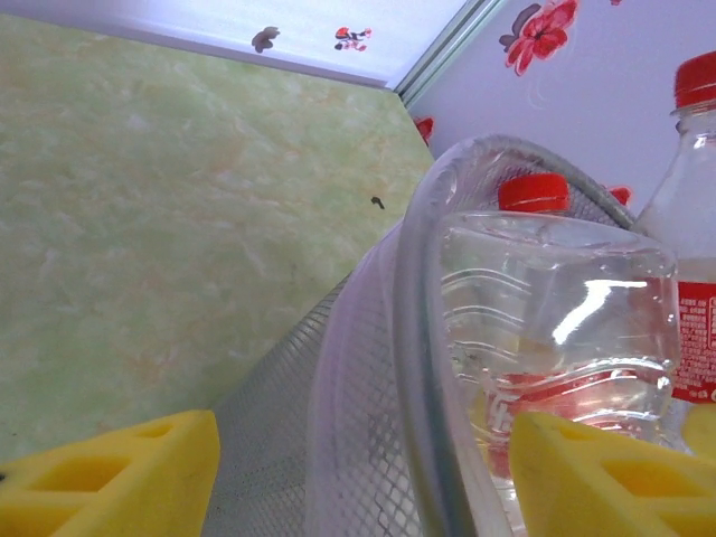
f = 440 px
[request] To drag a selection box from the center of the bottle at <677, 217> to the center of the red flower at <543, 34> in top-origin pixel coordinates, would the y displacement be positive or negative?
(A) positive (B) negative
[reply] (B) negative
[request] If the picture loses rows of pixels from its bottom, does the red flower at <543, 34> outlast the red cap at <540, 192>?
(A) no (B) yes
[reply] (B) yes
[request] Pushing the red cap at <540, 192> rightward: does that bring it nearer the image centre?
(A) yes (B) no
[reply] (B) no
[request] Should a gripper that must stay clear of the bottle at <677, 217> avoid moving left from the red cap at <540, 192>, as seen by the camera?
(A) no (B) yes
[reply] (A) no
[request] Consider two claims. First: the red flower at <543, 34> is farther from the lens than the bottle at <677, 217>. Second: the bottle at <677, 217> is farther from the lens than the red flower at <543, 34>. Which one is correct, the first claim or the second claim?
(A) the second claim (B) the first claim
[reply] (B) the first claim
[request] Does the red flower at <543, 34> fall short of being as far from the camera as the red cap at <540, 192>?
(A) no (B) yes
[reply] (A) no
